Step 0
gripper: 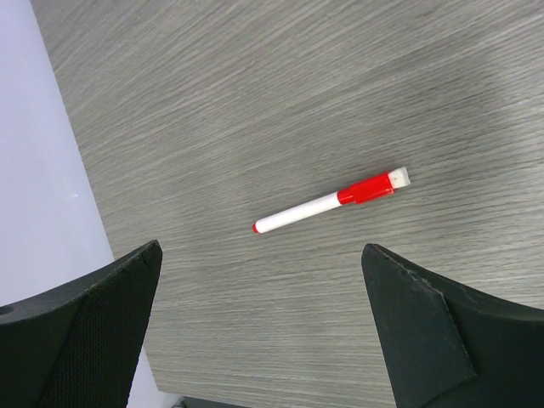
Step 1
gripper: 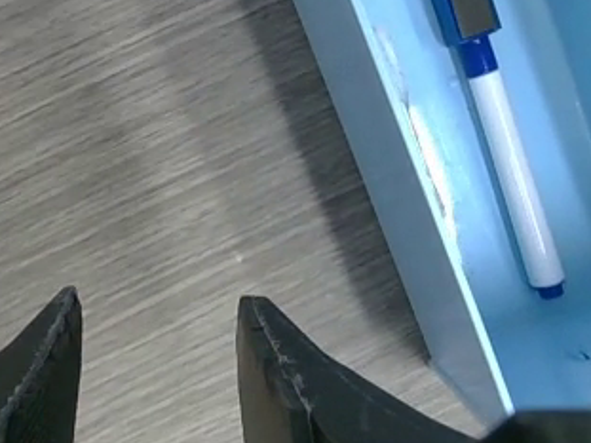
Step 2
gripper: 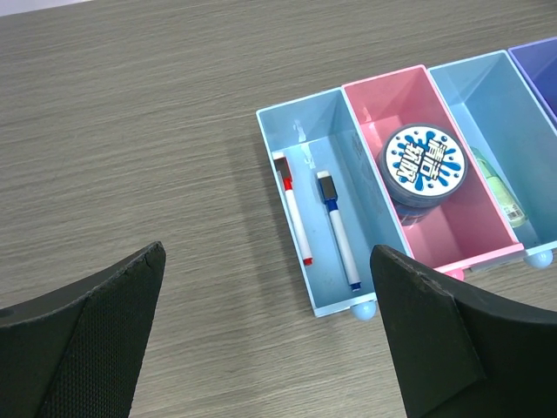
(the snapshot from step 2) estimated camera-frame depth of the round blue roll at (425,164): 254 millimeters
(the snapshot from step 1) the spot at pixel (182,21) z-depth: 218 millimeters
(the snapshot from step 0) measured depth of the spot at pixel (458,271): 183 millimeters
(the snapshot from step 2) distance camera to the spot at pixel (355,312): 254 millimeters
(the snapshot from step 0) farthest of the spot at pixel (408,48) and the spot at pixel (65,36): The spot at pixel (65,36)
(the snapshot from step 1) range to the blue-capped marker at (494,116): 229 millimeters
